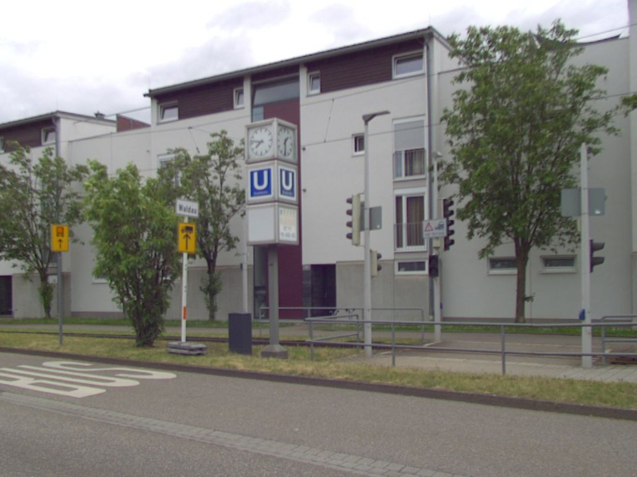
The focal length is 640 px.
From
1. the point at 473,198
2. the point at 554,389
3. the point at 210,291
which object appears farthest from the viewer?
the point at 210,291

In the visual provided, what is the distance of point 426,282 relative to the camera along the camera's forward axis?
81.8ft

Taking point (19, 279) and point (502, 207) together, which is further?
point (19, 279)

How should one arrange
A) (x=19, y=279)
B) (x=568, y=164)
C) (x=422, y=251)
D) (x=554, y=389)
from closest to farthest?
(x=554, y=389), (x=568, y=164), (x=422, y=251), (x=19, y=279)

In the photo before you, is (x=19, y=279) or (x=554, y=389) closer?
(x=554, y=389)

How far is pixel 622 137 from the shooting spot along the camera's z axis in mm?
22960

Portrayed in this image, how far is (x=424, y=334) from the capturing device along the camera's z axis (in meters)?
20.8

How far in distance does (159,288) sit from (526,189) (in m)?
12.4

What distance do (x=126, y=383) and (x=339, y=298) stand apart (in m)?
21.9

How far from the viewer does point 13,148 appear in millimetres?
32375

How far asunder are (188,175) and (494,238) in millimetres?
11379

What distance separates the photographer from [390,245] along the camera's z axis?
25.7 meters

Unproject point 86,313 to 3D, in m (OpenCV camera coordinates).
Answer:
(-12.49, 3.90, 33.28)

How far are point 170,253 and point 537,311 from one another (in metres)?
15.1

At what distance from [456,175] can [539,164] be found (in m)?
3.06

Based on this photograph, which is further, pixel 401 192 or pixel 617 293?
pixel 401 192

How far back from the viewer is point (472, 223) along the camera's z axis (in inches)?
833

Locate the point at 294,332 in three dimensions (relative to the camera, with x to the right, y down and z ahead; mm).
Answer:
(-877, 3258, 22664)

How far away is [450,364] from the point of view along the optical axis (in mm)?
12684

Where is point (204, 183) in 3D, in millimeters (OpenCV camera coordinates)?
(-5321, -2479, 29665)

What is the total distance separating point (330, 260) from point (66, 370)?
51.5 feet

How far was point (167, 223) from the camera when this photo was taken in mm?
13912

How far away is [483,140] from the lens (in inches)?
803
